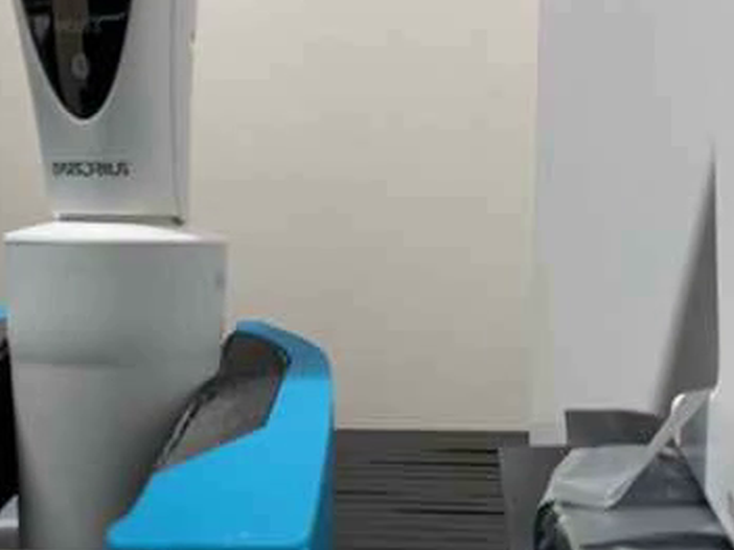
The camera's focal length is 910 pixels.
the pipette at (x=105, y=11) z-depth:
11.1 centimeters
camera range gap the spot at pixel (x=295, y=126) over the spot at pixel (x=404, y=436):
13.0 centimeters
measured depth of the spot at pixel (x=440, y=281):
87.0 centimeters
